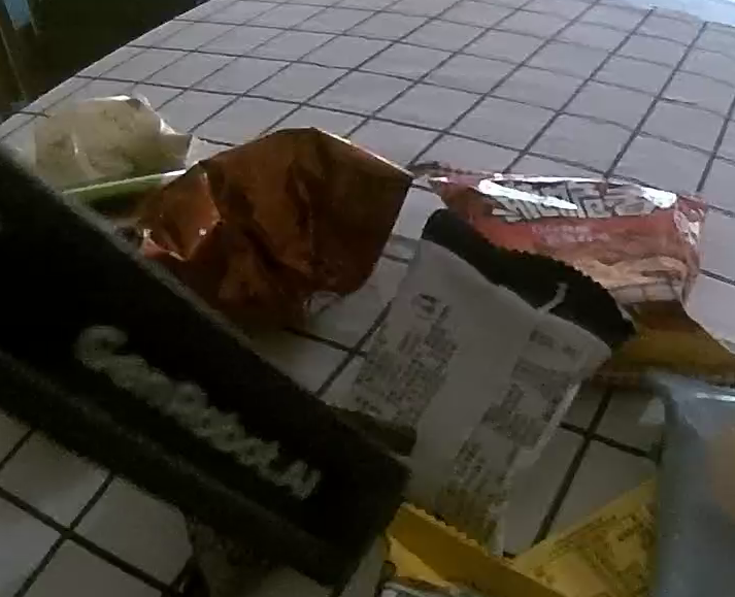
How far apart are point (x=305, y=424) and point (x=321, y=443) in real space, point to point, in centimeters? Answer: 0.4 centimeters
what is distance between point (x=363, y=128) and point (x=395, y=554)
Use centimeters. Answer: 24.1 centimeters
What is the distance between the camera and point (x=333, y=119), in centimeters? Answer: 36.7 centimeters
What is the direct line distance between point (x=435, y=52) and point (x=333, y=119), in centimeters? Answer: 9.9 centimeters
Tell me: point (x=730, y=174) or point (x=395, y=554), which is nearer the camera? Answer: point (x=395, y=554)
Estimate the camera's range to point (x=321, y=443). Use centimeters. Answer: 9.0 centimeters
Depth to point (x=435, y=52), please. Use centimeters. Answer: 42.9 centimeters
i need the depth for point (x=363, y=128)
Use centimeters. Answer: 35.8 centimeters
